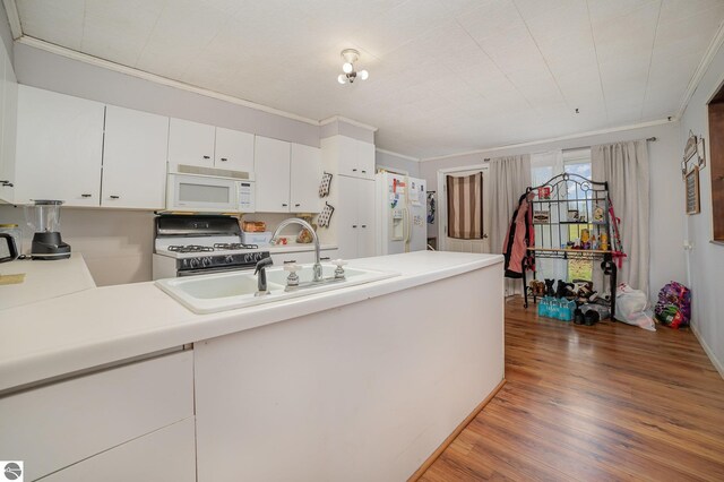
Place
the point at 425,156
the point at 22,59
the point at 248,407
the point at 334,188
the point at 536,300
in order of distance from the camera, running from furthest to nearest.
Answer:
1. the point at 425,156
2. the point at 536,300
3. the point at 334,188
4. the point at 22,59
5. the point at 248,407

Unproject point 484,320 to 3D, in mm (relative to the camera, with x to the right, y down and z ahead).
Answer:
(830, 539, 2102)

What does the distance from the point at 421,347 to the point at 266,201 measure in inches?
99.7

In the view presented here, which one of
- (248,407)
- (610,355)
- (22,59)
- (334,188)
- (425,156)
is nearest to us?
(248,407)

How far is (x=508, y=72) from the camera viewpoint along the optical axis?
2684mm

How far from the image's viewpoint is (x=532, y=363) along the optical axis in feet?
8.63

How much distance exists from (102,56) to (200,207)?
135 cm

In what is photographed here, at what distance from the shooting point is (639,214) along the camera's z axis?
3.88 meters

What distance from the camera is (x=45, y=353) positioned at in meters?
0.54

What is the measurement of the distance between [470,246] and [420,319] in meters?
4.23

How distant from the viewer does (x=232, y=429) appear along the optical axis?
0.81 metres

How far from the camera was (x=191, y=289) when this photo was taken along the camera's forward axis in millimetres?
1273

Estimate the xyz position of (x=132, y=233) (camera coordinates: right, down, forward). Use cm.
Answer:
(-206, -7, 279)

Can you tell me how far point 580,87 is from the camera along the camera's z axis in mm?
2953

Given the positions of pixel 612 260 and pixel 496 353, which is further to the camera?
pixel 612 260

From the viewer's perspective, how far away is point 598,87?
296 centimetres

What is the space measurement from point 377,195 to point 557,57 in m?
2.31

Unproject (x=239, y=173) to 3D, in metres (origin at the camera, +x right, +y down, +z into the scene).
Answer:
(-1.26, -0.69, 3.18)

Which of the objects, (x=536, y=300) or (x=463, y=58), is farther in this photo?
(x=536, y=300)

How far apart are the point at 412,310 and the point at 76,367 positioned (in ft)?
3.82

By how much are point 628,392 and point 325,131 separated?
3788 mm

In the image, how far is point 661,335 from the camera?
324 cm
